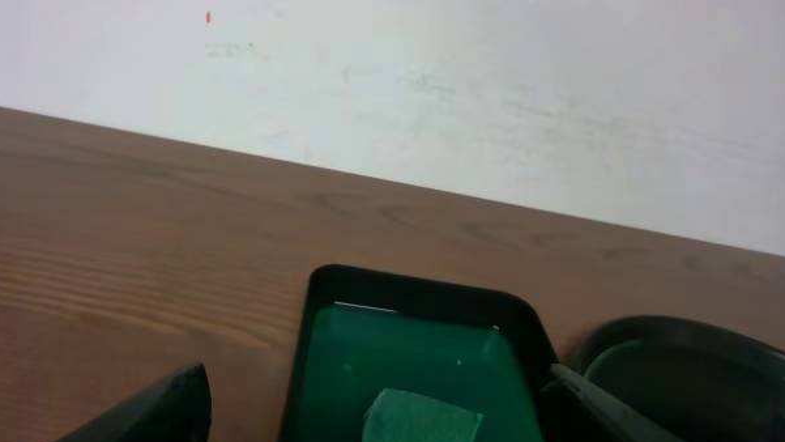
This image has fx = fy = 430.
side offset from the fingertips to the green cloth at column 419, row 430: 3 cm right.
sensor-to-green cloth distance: 24 cm.
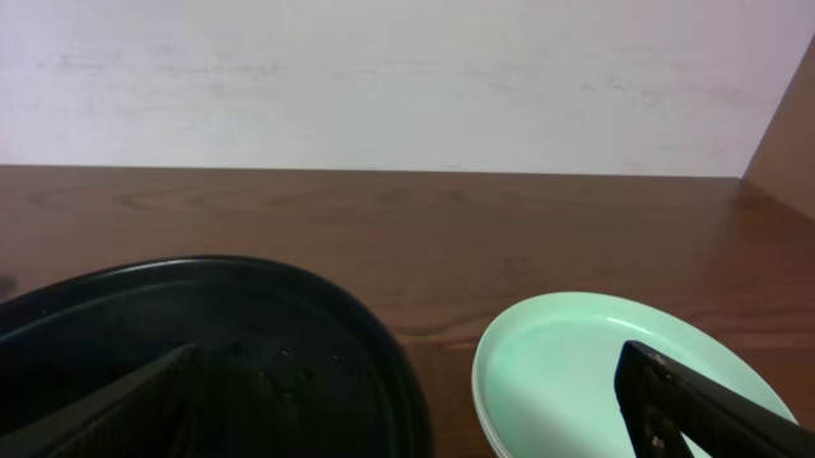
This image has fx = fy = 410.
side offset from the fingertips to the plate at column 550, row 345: 11 cm right.
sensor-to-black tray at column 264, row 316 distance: 34 cm.
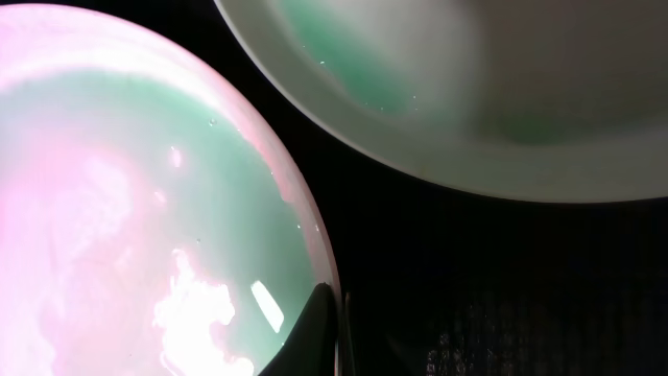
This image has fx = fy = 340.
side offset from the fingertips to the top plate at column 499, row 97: 5 cm right.
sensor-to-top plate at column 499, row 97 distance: 9 cm.
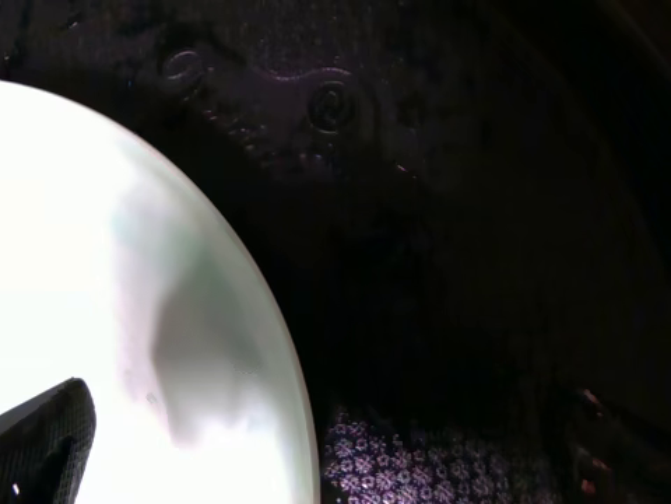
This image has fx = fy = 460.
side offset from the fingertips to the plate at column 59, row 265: 6 cm left.
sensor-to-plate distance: 12 cm.
